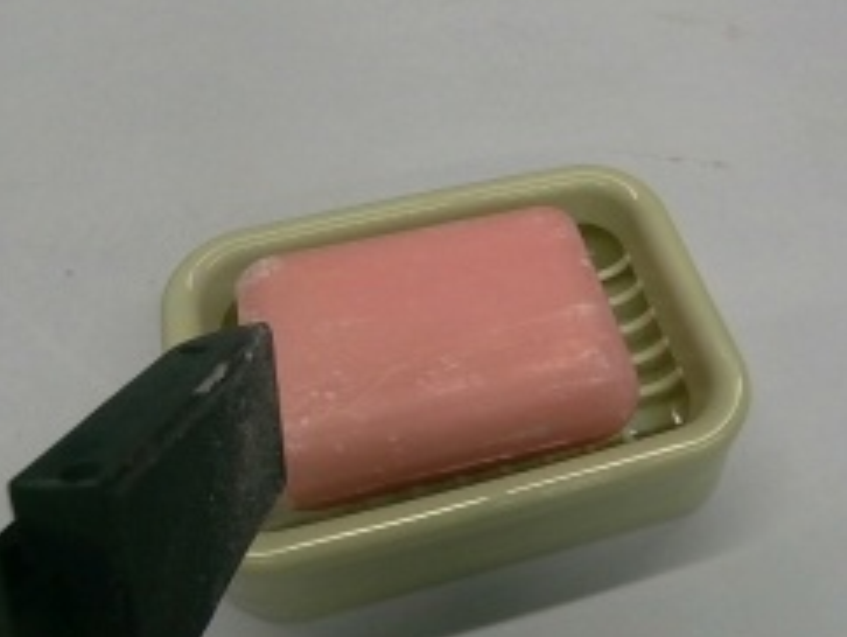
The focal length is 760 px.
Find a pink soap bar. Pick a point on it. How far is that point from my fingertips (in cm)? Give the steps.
Where the fingertips would meet: pixel (580, 365), depth ≈ 11.2 cm
Pink soap bar: pixel (453, 358), depth ≈ 14.9 cm
Ahead = object depth - fingertip depth = 14.9 - 11.2 = 3.7 cm
Right of the fingertips ≈ -2.1 cm
Down from the fingertips ≈ 0.1 cm
Distance = sqrt(ahead^2 + right^2 + down^2) = sqrt(3.7^2 + (-2.1)^2 + 0.1^2) = 4.3 cm
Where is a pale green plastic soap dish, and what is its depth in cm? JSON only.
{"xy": [327, 561], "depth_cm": 14.3}
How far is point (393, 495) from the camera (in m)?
0.15
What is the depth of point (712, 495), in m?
0.18
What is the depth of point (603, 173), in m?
0.19
